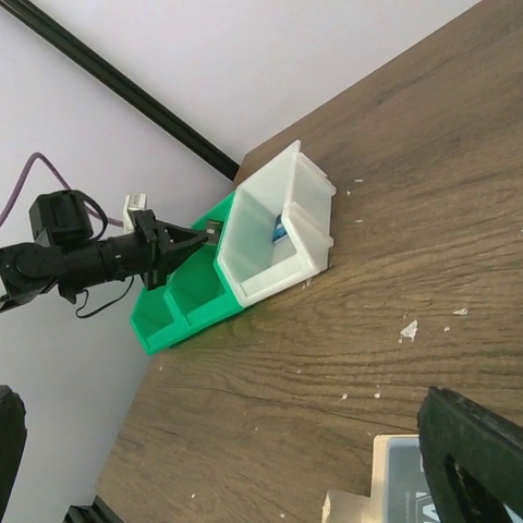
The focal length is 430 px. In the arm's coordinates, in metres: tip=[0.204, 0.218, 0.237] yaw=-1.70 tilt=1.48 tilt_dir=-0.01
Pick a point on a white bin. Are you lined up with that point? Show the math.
White bin: pixel (290, 187)
Spot straight below the gripper: right of the picture
Error right in the picture: about -0.042 m
Error up in the picture: about 0.388 m
Picture right, in the arm's axes = (cos(yaw), sin(yaw)) = (cos(-1.70), sin(-1.70)) = (-0.129, -0.992)
Picture up, in the arm's axes = (-sin(yaw), cos(yaw)) = (0.992, -0.129)
Move = error right * picture right + error up * picture up = -0.042 * (-0.129, -0.992) + 0.388 * (0.992, -0.129) = (0.390, -0.008) m
Goal = tip + move = (0.204, 0.218) + (0.390, -0.008) = (0.594, 0.210) m
Length of the move = sqrt(0.390^2 + (-0.008)^2) = 0.390 m
Lined up (within 0.02 m)? 0.390 >= 0.02, so no
